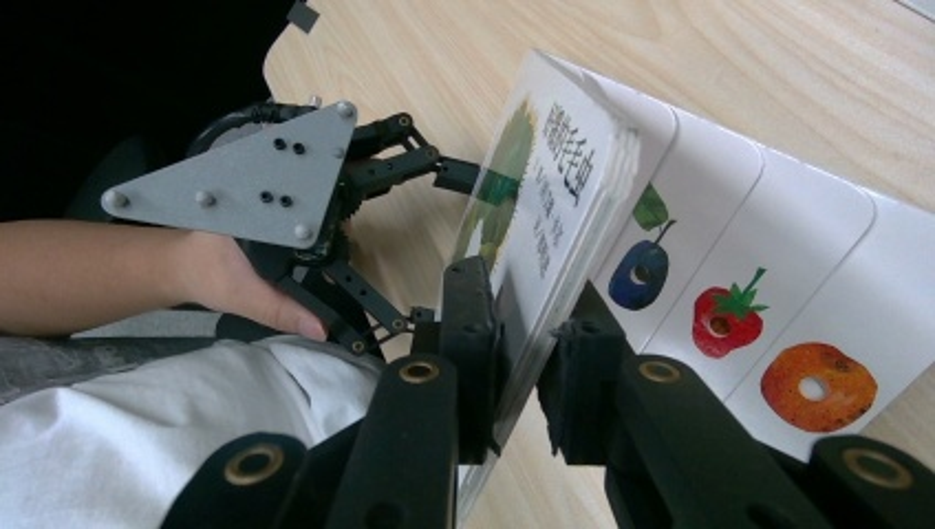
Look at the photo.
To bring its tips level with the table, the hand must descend 5.3 inches.
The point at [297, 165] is 5.0 inches above the table.
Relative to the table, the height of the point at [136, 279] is 3.4 inches.
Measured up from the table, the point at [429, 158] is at 1.8 inches.
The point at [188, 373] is 1.7 inches above the table.
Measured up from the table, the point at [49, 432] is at 4.5 inches.
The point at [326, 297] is 2.9 inches above the table.
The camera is 9.2 inches above the table.
